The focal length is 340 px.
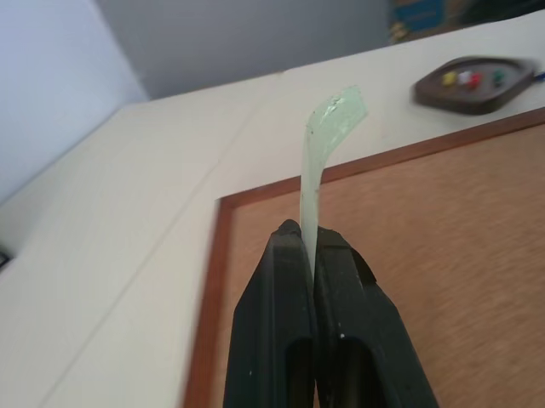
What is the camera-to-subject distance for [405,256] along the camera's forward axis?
195mm

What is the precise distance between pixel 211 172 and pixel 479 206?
26.6 centimetres

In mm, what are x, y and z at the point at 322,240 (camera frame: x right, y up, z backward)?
(11, -8, -77)

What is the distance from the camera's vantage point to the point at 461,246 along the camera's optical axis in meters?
0.188

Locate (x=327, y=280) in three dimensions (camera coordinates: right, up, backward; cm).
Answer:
(1.1, -1.5, -6.6)

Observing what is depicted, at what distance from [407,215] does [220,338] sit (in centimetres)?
14.0

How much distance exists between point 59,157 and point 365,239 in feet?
2.081

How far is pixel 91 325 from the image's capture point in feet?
0.848

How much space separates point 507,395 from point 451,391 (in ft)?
0.065

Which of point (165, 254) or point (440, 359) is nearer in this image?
point (440, 359)

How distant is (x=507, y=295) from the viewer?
0.159m

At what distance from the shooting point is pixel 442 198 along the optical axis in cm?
22.0

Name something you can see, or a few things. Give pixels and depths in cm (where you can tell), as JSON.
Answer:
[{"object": "tray", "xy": [443, 98], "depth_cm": 31.4}, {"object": "green note", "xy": [328, 127]}]

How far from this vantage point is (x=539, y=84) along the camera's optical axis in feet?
0.976

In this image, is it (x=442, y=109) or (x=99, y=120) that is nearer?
(x=442, y=109)

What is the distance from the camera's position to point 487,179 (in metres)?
0.219

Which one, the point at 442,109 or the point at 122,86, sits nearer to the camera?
the point at 442,109

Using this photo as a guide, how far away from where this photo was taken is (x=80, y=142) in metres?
0.669
